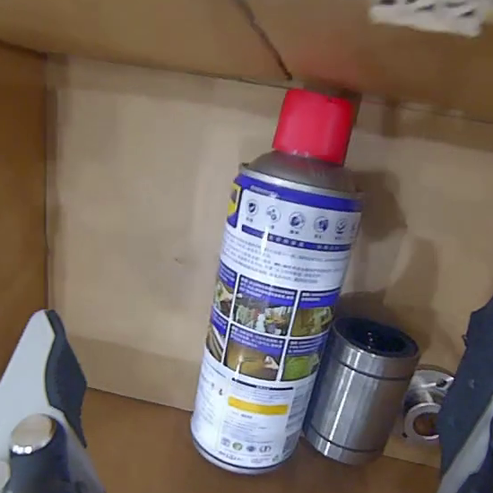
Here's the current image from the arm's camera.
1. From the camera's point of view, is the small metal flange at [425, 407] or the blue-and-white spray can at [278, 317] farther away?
the small metal flange
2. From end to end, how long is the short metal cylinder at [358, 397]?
0.080 meters
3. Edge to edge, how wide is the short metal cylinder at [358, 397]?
0.047 meters
